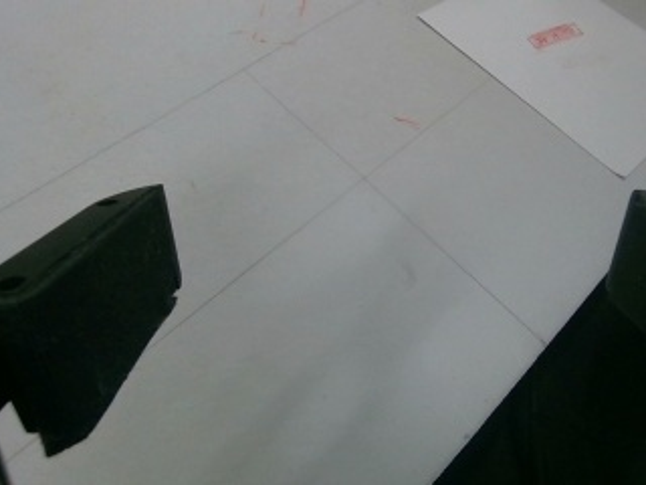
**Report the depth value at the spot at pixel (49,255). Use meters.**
~0.066 metres

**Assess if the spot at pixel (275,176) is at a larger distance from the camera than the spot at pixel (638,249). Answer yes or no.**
Yes

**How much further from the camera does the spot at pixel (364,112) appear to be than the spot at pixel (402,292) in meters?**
~0.042 metres

